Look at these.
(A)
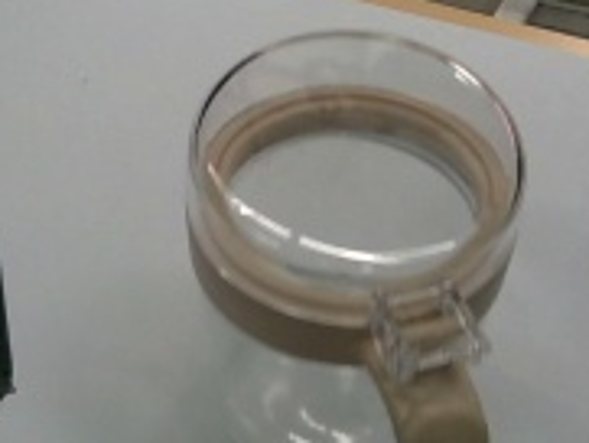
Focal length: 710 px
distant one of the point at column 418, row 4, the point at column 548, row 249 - the point at column 418, row 4
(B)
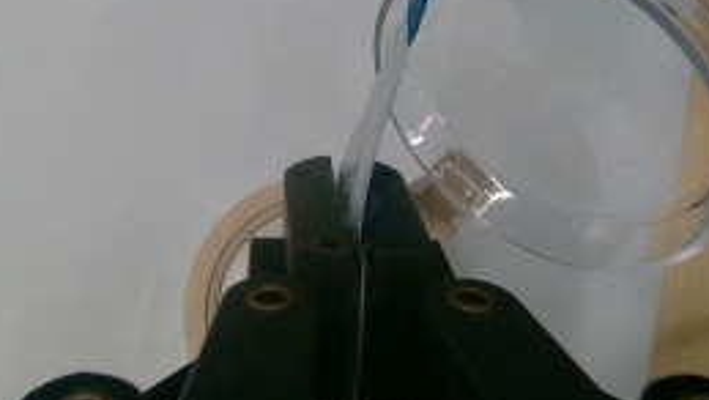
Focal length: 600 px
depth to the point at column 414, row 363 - 8.5 centimetres
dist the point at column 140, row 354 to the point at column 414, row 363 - 19.7 centimetres
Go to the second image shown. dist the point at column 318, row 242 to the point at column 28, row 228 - 21.7 centimetres
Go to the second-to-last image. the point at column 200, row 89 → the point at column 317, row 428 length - 18.7 centimetres
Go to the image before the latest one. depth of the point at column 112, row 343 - 25.1 centimetres
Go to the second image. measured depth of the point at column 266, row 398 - 6.0 centimetres
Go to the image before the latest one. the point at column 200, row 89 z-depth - 35.1 centimetres
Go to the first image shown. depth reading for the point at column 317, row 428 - 23.2 centimetres
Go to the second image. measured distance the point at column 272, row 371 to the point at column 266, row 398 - 0.5 centimetres
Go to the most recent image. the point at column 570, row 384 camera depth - 6.4 centimetres
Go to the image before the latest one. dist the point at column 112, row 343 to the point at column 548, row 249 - 17.1 centimetres
